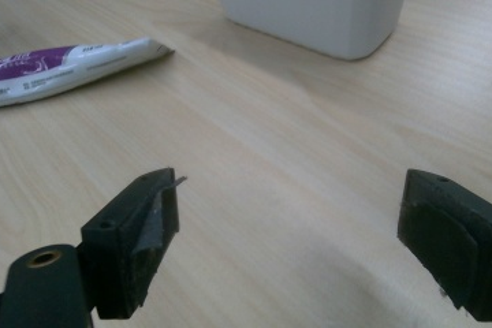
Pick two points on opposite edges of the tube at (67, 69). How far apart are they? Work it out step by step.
True size: about 3.1 cm
Edge pixels: (63, 47), (72, 88)
Apparent size = sqrt((72 - 63)^2 + (88 - 47)^2) = 42 px
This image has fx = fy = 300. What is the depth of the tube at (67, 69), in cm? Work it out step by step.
Distance from the camera = focal length * true size / apparent size = 300 * 3.1 / 42 = 22.1 cm
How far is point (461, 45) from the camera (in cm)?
21.2
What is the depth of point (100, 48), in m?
0.219
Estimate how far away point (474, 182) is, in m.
0.158
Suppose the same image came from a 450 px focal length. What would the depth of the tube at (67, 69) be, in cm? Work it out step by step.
Distance from the camera = focal length * true size / apparent size = 450 * 3.1 / 42 = 33.2 cm
